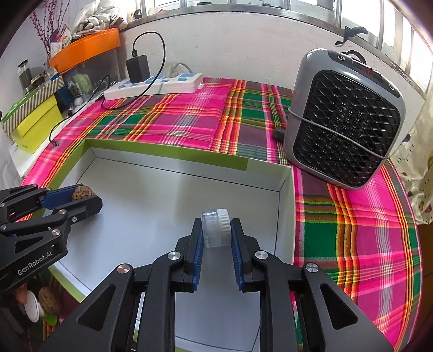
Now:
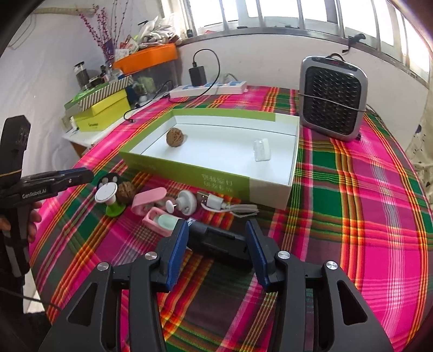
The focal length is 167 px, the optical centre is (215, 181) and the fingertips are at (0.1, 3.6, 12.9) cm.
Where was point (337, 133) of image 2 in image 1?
[341, 184]
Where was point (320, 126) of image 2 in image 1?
[317, 171]
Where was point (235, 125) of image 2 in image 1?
[179, 170]
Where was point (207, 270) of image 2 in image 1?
out of view
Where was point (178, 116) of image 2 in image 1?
[95, 148]
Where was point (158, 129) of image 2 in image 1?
[73, 170]
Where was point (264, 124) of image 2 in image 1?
[228, 173]
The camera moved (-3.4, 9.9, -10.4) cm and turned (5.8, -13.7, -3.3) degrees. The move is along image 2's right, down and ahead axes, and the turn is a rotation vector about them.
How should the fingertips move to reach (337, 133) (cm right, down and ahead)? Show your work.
Same point in image 1: (341, 184)
Lens distortion: too large to triangulate
Estimated depth ~ 20.8 cm
Right of the camera ~ 19.6 cm
Down from the camera ~ -7.7 cm
From the fingertips = (right, down, depth) - fingertips = (19.6, -7.7, 20.8) - (0.1, 3.6, 12.9) = (19.5, -11.3, 7.9) cm
Between the fingers? no
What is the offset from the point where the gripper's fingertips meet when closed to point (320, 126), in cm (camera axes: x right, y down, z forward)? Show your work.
Same point in image 1: (317, 171)
Lens distortion: too large to triangulate
Estimated depth ~ 22.3 cm
Right of the camera ~ 17.1 cm
Down from the camera ~ -9.0 cm
From the fingertips = (right, down, depth) - fingertips = (17.1, -9.0, 22.3) - (0.1, 3.6, 12.9) = (17.0, -12.6, 9.4) cm
Between the fingers? no
